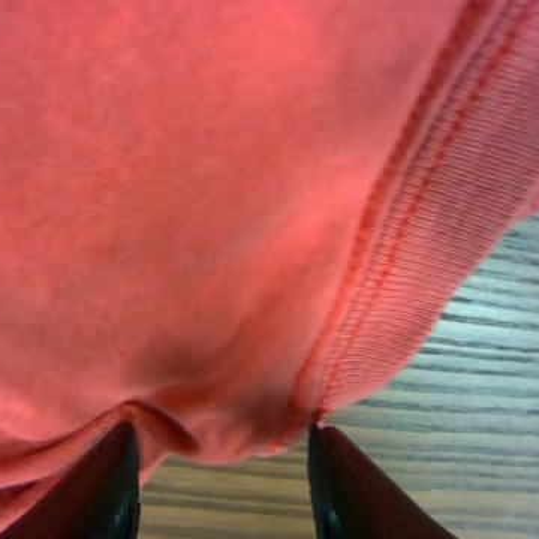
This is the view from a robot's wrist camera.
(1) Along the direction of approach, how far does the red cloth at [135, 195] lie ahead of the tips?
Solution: 3.2 cm.
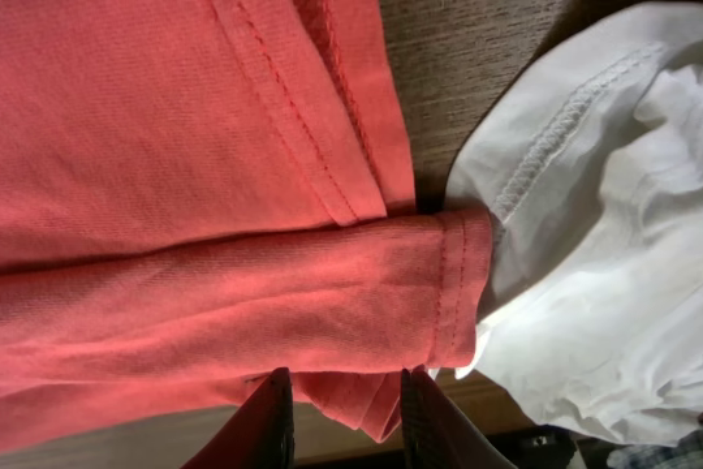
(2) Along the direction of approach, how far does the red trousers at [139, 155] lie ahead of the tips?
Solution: 2.7 cm.
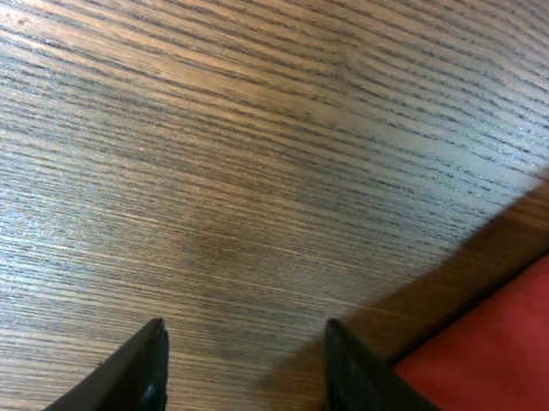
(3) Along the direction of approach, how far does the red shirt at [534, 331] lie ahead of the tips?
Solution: 1.9 cm.
